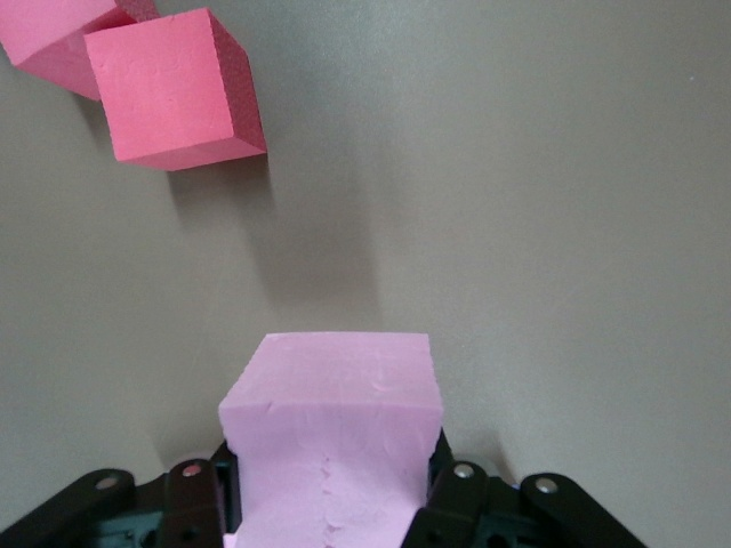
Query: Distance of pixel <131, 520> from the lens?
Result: 10.3 centimetres
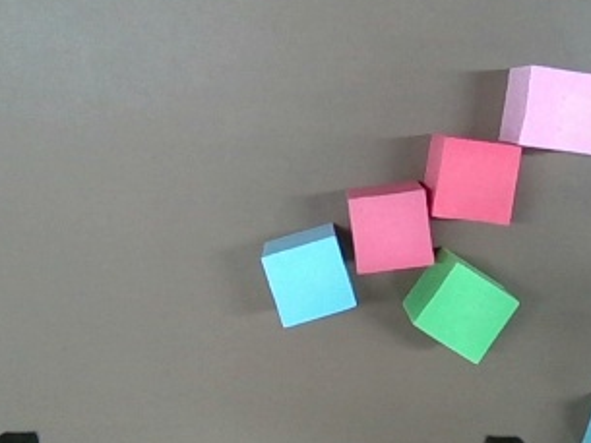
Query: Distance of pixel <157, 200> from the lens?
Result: 63.3 centimetres
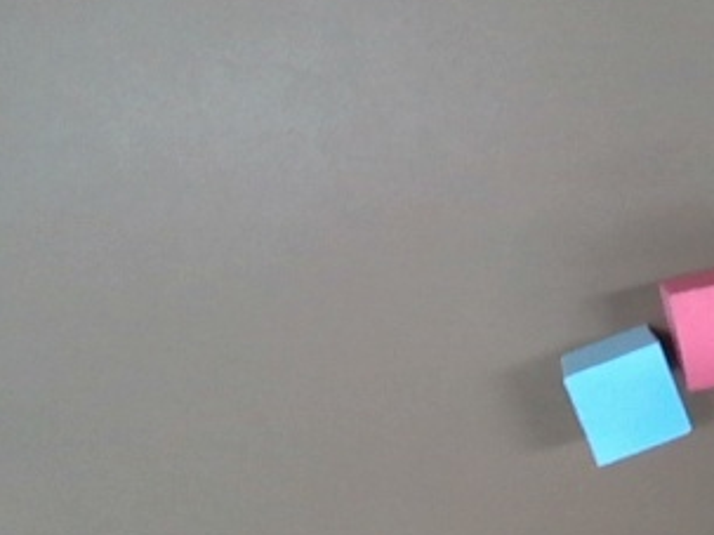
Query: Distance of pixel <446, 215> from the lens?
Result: 59.0 centimetres
